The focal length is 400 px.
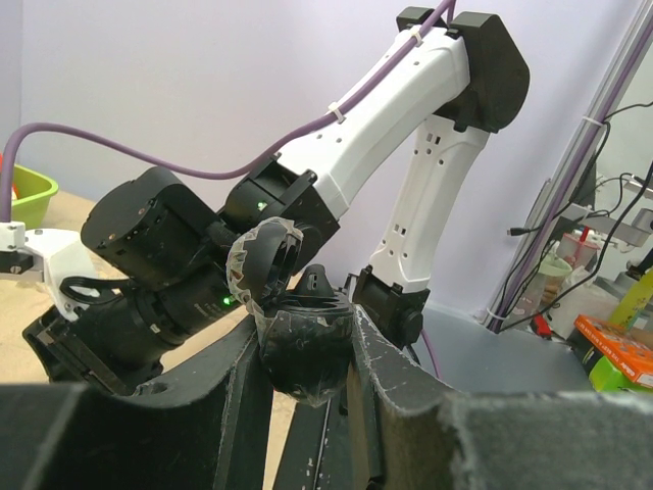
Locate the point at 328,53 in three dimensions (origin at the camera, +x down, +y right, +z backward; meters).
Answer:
(-0.334, -0.009, -0.680)

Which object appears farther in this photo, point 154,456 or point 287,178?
point 287,178

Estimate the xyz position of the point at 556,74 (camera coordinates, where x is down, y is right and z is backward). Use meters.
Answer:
(-0.289, 0.371, -0.652)

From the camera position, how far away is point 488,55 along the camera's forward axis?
13.04 inches

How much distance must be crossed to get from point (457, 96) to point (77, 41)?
2.397ft

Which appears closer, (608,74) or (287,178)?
(287,178)

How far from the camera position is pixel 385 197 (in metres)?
0.758

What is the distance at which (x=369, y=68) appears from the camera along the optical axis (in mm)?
679

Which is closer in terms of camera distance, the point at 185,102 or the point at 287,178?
the point at 287,178

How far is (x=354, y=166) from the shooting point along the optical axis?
0.316 m

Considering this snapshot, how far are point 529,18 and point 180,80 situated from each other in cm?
60.5

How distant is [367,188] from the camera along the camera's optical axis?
0.757m

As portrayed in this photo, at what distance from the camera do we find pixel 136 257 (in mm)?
238

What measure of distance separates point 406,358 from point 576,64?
29.36 inches

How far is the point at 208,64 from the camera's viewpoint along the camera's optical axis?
710 mm

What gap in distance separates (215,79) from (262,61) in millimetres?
93

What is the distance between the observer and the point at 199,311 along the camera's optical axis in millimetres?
282
